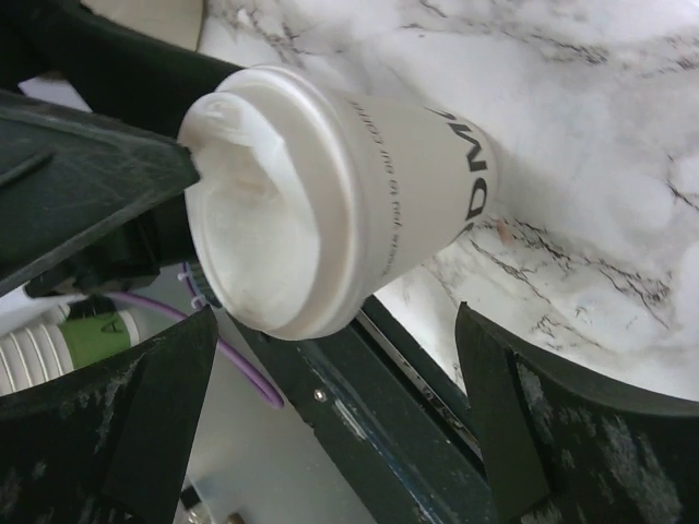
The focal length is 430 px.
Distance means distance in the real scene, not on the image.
- How far do you reckon the point at 472,503 is from the point at 534,153? No need to be exact.
- 21 cm
- Is the point at 472,503 more in the foreground than the point at 534,153? True or false?
- false
- For this image, is the camera closer to the point at 440,285 or not, when compared with the point at 517,501? True or false?
- false
- I'd like the distance from the camera to the point at 258,126. No need to be exact.
- 11 cm
- Estimate how far the point at 25,45 lies from the point at 492,483 in the physical scene. No need to be exact.
- 23 cm
